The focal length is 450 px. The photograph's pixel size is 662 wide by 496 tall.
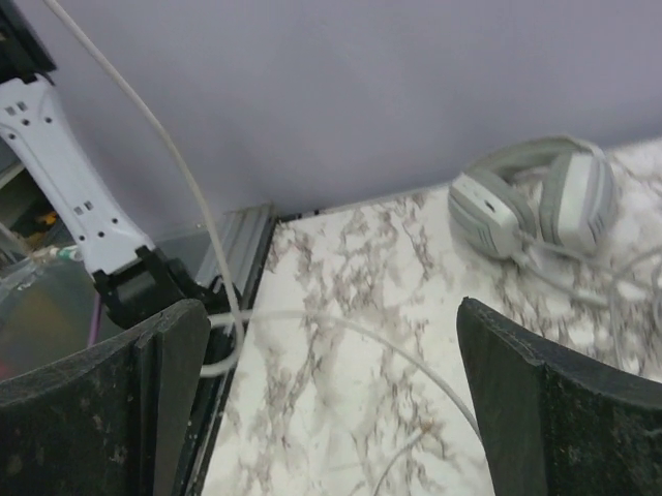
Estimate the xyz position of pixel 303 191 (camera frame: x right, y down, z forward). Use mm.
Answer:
(-44, -93, 743)

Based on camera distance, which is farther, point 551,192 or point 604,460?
point 551,192

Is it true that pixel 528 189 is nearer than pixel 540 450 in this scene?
No

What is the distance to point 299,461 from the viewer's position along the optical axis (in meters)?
0.401

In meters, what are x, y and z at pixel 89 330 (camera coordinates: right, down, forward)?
(-0.351, 0.120, 0.660)

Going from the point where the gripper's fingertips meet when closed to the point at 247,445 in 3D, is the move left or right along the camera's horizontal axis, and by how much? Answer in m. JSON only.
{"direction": "left", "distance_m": 0.079}

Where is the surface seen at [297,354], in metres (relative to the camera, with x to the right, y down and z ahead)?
(-0.037, 0.118, 0.497)

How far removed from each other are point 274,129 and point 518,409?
0.633 m

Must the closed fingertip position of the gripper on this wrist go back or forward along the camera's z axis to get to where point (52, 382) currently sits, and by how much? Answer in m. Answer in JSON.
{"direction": "back", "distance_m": 0.068}

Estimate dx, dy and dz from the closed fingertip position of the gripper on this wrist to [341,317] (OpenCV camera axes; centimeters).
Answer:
(1.3, 6.1, 37.1)

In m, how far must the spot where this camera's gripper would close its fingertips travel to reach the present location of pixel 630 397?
0.096

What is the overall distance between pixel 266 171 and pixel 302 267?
7.73 inches

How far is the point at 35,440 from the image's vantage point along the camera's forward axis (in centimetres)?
6.9

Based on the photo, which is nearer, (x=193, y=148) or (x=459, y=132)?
(x=459, y=132)

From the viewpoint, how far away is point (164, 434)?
115mm

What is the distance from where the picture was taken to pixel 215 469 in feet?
1.384

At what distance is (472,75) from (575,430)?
2.012ft

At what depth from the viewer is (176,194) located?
0.771 metres

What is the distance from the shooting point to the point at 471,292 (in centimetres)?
48.3

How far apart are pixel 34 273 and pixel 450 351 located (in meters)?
0.796

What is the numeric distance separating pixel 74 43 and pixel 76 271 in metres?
0.390

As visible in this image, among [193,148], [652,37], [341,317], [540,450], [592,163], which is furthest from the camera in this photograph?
[193,148]

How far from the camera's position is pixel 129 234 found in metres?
0.455

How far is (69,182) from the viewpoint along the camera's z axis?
43.6cm

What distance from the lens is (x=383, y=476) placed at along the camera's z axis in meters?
0.365

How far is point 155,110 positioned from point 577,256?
0.599 m

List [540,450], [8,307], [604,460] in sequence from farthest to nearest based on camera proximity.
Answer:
[8,307]
[540,450]
[604,460]
